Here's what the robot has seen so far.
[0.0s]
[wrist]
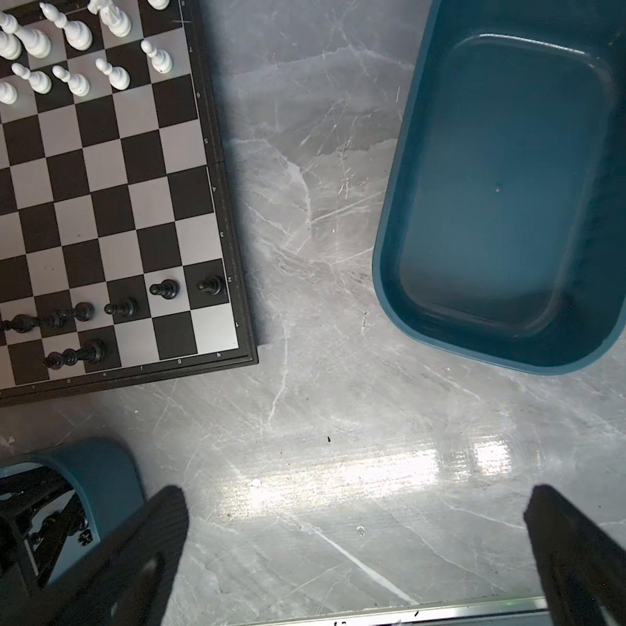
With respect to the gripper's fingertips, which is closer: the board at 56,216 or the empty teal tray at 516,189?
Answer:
empty teal tray
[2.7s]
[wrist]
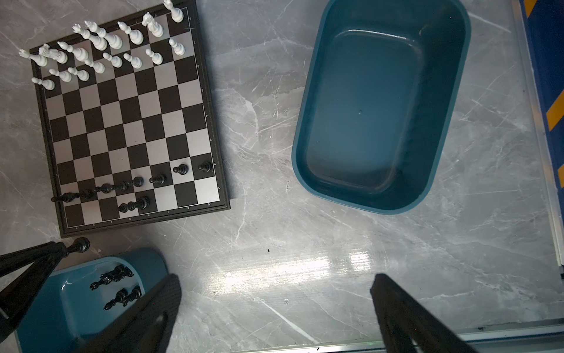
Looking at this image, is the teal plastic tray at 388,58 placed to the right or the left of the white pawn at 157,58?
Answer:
right
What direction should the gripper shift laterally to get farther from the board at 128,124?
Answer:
right
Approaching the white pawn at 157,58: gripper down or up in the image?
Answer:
up
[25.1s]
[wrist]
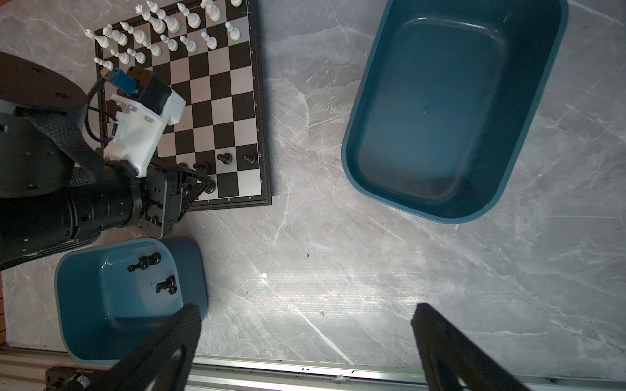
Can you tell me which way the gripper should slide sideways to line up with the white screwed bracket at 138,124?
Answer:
left
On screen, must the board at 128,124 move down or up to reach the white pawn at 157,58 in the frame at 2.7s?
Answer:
up
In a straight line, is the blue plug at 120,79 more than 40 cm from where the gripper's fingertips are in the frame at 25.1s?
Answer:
no
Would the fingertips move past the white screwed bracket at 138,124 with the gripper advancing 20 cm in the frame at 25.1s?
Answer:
yes
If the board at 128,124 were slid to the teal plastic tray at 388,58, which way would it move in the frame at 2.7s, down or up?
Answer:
up
